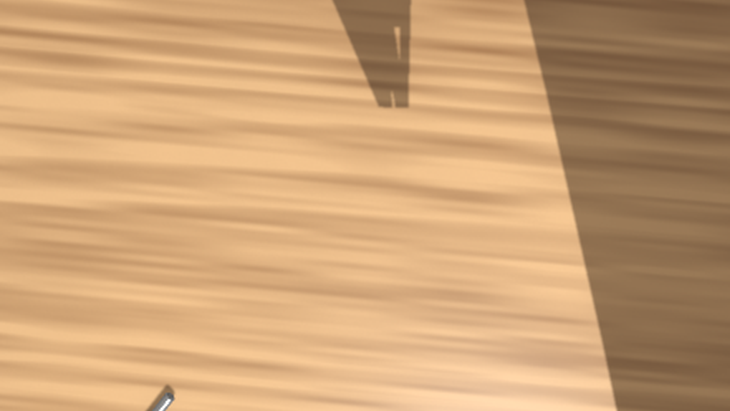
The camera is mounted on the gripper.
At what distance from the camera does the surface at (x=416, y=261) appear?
8.3 inches.
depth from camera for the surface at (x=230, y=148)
8.2 inches.
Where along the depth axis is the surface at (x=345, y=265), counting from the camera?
8.4 inches.
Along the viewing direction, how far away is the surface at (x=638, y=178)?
8.0 inches.
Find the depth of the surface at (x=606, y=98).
7.9 inches.
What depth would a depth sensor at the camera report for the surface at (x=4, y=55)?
8.2 inches.
